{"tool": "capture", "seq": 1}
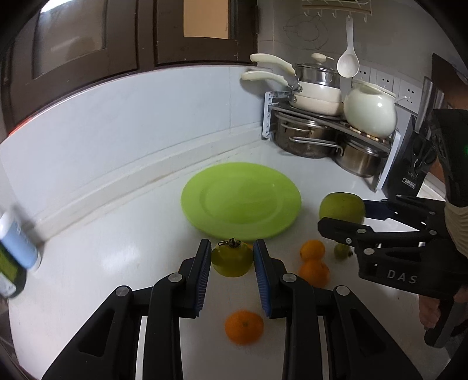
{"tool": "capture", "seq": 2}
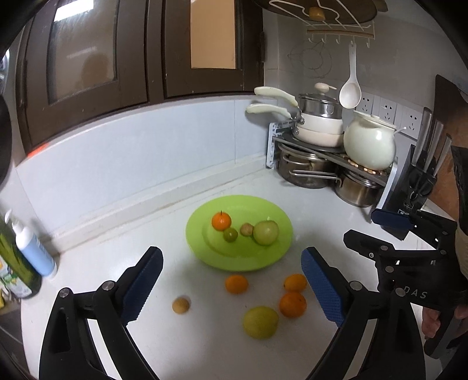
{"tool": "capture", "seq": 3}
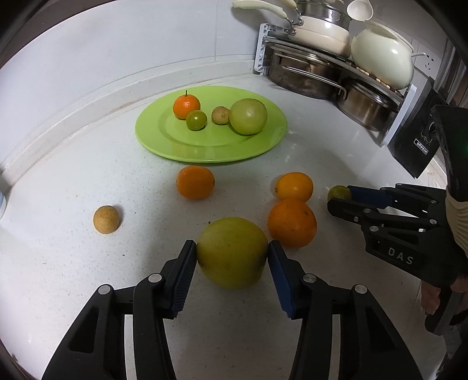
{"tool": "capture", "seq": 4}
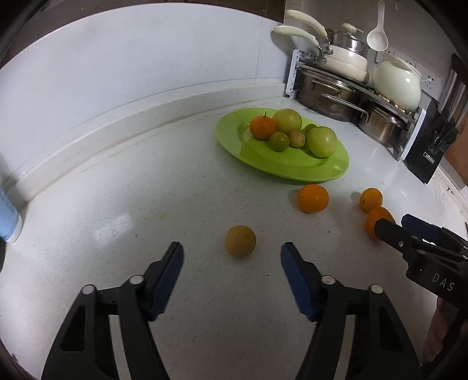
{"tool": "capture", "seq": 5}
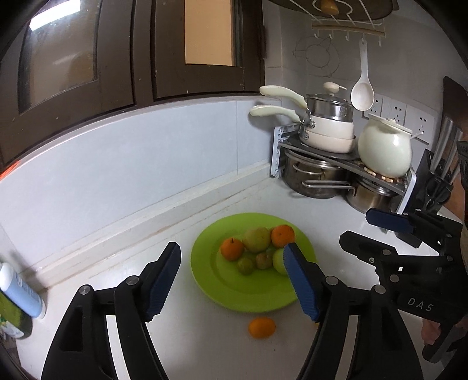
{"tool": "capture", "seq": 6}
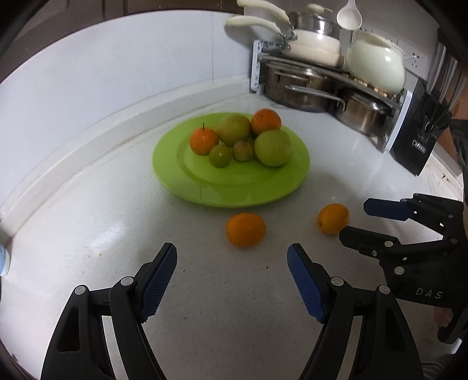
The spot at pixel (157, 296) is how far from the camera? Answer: 7.6 cm
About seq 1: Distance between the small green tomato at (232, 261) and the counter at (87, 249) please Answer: 29.8 cm
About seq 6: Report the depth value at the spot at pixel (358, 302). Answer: 5.6 cm
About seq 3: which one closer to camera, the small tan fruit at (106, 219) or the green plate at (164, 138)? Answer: the small tan fruit
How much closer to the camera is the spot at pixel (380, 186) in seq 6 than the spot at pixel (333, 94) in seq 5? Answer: 14.5 cm
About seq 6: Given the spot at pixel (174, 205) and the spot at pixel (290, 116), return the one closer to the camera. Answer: the spot at pixel (174, 205)
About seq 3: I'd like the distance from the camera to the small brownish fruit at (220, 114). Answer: 22.3 cm
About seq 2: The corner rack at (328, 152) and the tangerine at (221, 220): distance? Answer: 33.9 cm
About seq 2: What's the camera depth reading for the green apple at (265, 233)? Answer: 32.0 cm
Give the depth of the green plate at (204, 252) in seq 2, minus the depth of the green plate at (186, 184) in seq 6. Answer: 12.0 cm
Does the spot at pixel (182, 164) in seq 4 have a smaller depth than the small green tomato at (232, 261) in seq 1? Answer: no
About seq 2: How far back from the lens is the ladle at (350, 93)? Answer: 36.3 cm
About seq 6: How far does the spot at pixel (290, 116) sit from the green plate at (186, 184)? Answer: 29.9 cm
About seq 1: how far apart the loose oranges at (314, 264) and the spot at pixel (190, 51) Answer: 52.9 cm
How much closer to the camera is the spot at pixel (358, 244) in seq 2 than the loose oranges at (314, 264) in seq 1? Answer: 6.9 cm
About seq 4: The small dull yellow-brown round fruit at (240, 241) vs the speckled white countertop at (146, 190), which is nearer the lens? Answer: the small dull yellow-brown round fruit
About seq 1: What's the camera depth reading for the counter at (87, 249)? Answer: 23.9 cm
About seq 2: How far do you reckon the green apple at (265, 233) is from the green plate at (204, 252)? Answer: 11.6 cm
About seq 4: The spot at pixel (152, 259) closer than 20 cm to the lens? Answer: yes
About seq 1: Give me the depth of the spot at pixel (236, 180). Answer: 38.2 cm
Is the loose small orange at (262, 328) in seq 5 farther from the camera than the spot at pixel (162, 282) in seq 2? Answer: no
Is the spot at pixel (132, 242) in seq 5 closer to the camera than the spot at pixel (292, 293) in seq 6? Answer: no
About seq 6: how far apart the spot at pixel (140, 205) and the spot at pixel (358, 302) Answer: 22.0 cm
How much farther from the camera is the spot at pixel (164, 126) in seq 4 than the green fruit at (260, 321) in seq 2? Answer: 11.8 cm
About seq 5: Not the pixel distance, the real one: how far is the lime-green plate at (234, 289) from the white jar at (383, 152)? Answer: 40.2 cm
